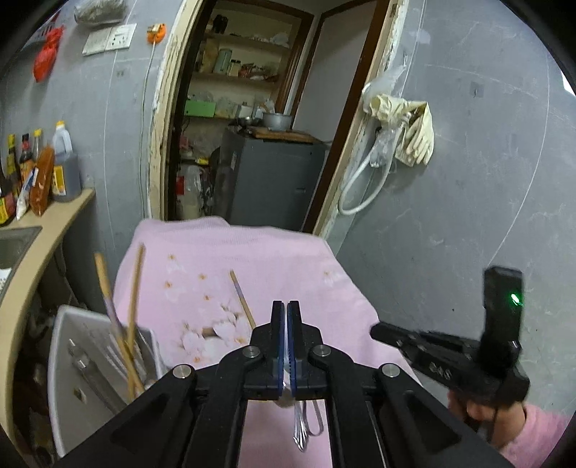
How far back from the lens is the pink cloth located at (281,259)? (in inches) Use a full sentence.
In camera coordinates, the pink cloth located at (281,259) has a depth of 18.8 inches.
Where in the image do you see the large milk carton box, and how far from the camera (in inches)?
This photo doesn't show any large milk carton box.
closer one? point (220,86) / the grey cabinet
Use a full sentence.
In this photo, of point (220,86) and the grey cabinet, the one closer to the camera is the grey cabinet.
